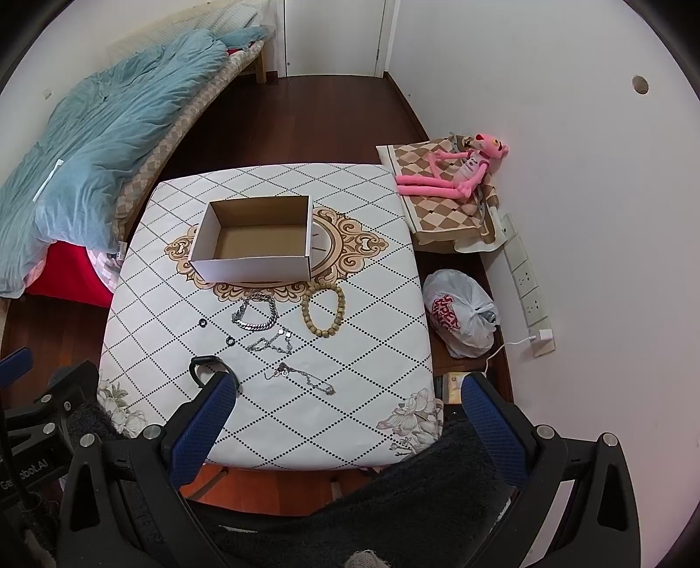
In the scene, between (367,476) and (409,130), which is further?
(409,130)

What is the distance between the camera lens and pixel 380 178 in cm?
53.9

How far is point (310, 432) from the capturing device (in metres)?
0.327

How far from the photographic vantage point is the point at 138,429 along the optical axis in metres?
0.289

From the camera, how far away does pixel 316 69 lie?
175.0 cm

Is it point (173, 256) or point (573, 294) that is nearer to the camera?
point (173, 256)

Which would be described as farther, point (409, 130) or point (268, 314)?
point (409, 130)

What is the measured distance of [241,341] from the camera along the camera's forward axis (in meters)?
0.373

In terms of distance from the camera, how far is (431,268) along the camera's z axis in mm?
959

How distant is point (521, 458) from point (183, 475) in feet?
0.342

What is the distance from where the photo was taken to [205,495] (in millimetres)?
583

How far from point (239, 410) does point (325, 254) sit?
280 mm

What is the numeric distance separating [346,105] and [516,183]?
1.423 metres

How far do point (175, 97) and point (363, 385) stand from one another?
1055 mm

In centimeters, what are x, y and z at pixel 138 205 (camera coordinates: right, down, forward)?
(-61.0, -26.7, 57.2)

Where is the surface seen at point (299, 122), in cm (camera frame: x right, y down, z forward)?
(-30.3, -107.0, 138.4)

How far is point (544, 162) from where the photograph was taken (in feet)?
1.682
